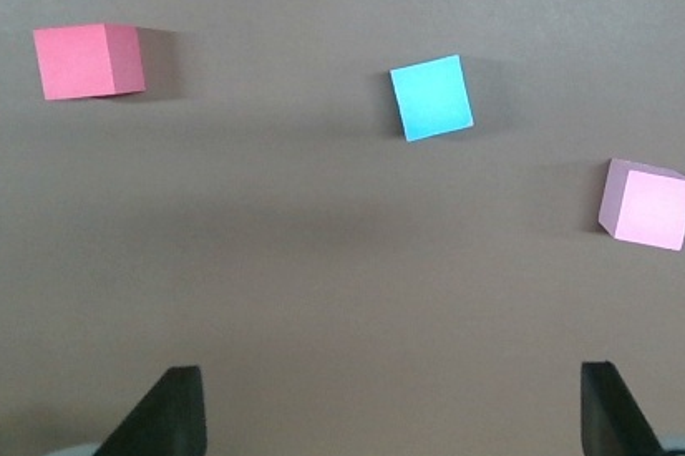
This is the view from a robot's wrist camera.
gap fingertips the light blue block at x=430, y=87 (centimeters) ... 38.1
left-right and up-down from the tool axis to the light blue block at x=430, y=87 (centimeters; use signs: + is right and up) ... 0.9, 5.9
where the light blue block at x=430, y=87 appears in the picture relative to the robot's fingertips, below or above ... above
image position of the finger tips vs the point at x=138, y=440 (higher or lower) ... higher
